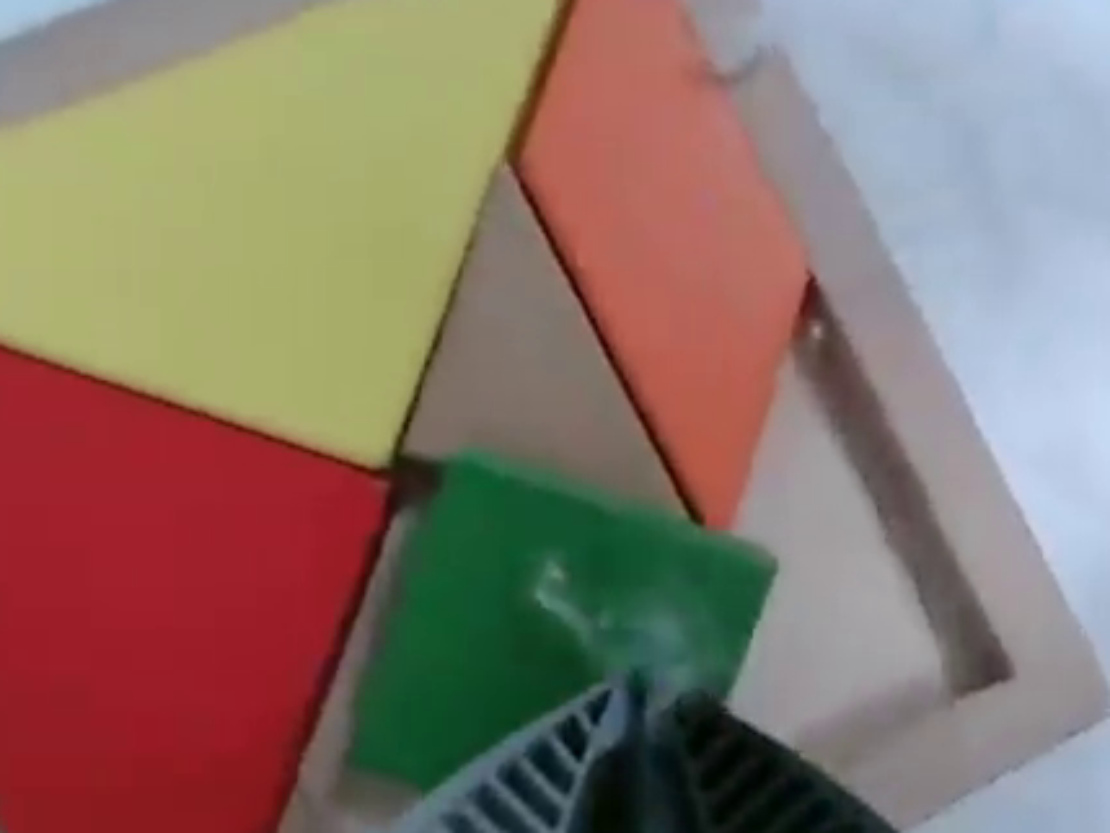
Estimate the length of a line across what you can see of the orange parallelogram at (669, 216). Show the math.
Actual span ≈ 2.5 cm
Opposite edges: (564, 271), (759, 171)
Span in the image = sqrt((759 - 564)^2 + (271 - 171)^2) = 219 px
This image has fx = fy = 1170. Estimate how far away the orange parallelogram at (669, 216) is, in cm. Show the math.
Distance from the camera = focal length * actual span / span in the image = 1170 * 2.5 / 219 = 13.4 cm
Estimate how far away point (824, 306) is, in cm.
13.3
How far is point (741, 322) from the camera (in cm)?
12.9
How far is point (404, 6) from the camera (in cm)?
12.7
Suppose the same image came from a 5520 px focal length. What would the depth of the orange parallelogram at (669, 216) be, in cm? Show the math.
Distance from the camera = focal length * actual span / span in the image = 5520 * 2.5 / 219 = 63.0 cm
